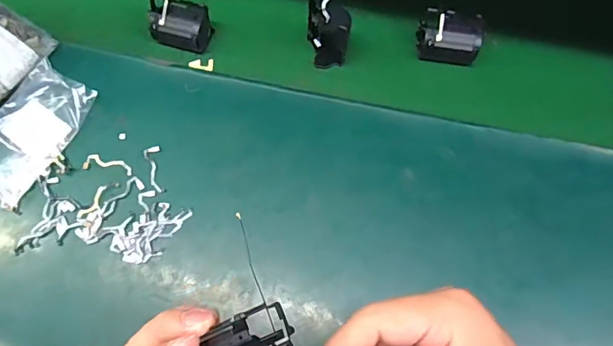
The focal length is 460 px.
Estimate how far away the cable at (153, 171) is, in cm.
49.5
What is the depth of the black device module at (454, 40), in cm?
53.1
